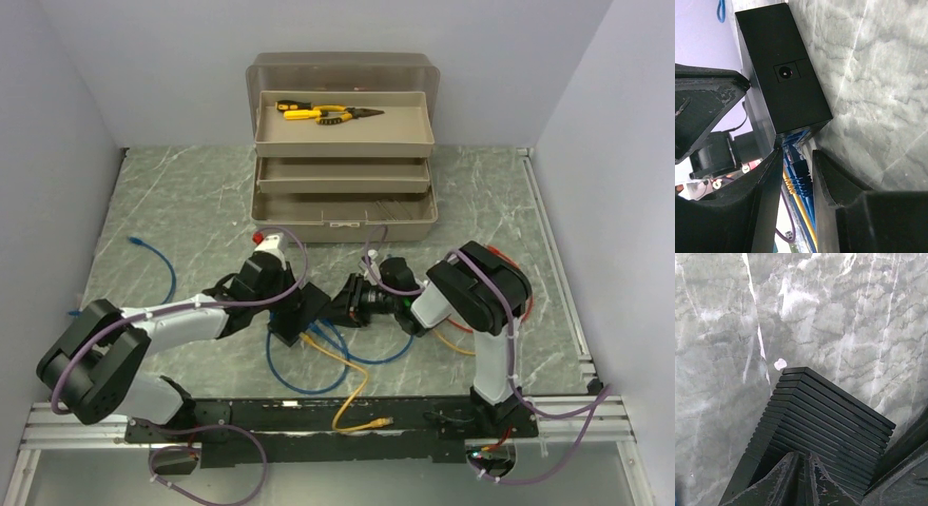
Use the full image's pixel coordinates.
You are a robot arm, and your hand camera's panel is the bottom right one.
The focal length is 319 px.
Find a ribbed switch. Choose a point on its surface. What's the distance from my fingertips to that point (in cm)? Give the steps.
Where the fingertips would meet: at (799, 459), depth ~ 14.9 cm
Ribbed switch: at (826, 420), depth ~ 15.6 cm
Forward = object depth - fingertip depth = 15.6 - 14.9 = 0.7 cm
Right of the fingertips ~ 1.3 cm
Down from the fingertips ~ -1.8 cm
Total distance = sqrt(forward**2 + right**2 + down**2) = sqrt(0.7**2 + 1.3**2 + (-1.8)**2) = 2.3 cm
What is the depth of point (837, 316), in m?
0.19
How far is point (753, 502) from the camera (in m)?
0.09
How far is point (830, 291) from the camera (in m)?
0.18
